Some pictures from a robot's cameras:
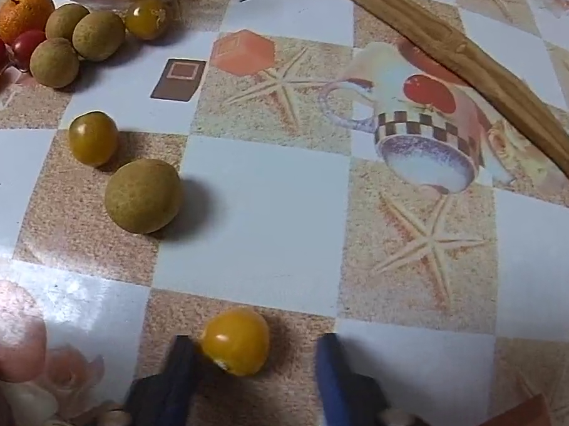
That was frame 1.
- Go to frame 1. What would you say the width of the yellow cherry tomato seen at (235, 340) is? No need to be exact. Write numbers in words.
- two centimetres
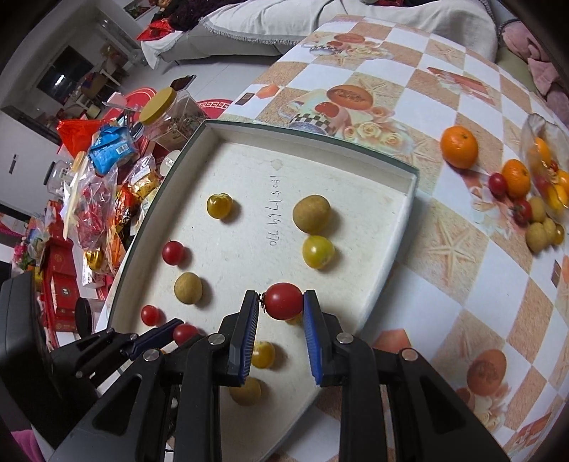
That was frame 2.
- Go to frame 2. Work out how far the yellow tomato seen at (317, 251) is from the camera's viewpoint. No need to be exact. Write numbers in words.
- fourteen centimetres
